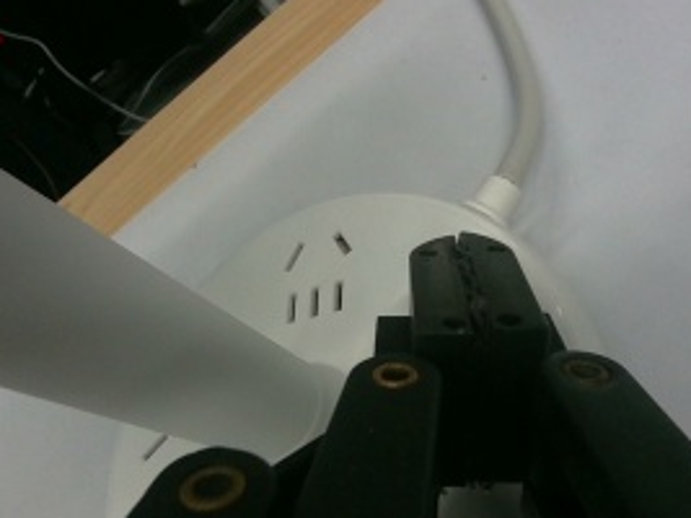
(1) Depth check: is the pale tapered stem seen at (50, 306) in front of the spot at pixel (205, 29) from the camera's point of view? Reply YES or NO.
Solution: YES
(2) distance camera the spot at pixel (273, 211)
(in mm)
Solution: Its depth is about 199 mm.
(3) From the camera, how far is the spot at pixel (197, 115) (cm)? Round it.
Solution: Estimated at 30 cm.
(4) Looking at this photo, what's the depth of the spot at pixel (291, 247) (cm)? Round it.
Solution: That's 14 cm.
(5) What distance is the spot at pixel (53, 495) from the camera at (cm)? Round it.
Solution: Maybe 19 cm.
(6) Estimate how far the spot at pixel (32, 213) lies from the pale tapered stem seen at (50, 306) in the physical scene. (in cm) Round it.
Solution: Roughly 1 cm in a straight line.
